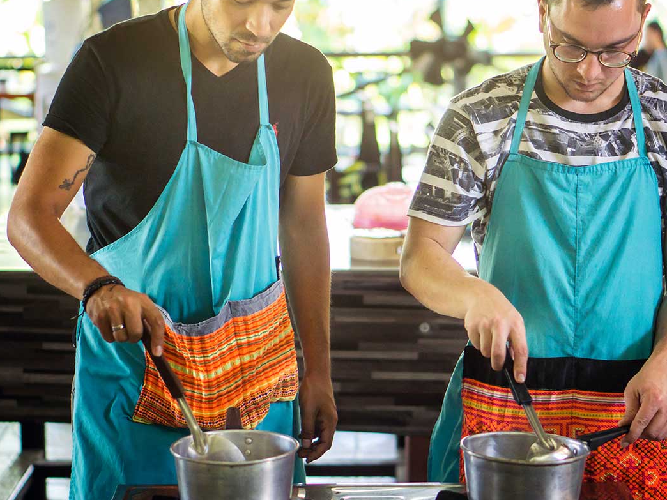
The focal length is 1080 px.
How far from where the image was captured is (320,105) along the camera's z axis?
176 cm

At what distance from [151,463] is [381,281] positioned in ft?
3.99

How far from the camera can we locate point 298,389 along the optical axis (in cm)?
187

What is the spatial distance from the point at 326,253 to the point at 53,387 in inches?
48.6

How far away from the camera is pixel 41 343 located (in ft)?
9.14

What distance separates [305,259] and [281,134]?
0.25m

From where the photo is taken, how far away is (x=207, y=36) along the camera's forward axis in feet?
5.32

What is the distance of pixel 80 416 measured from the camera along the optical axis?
1660mm

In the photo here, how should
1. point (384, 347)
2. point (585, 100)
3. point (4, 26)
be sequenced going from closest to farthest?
point (585, 100)
point (384, 347)
point (4, 26)

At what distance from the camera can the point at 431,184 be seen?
162 centimetres

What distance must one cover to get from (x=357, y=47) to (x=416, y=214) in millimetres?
9010

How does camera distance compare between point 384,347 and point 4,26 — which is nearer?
point 384,347

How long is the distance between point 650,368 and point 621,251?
0.62ft

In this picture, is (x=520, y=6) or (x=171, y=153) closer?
(x=171, y=153)

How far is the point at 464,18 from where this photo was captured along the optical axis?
35.0ft

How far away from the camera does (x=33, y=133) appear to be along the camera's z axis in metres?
9.16

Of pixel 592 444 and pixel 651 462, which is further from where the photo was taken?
pixel 651 462

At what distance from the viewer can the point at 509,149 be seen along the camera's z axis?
1.65 m

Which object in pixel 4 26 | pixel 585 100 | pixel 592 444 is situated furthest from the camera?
pixel 4 26

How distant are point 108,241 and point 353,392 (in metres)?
1.29

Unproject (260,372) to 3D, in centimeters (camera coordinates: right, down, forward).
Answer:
(-11, 19, 169)

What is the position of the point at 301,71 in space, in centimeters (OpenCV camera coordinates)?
(-5, -29, 172)

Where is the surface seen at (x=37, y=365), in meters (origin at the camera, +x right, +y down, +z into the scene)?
(-0.76, 0.30, 2.79)
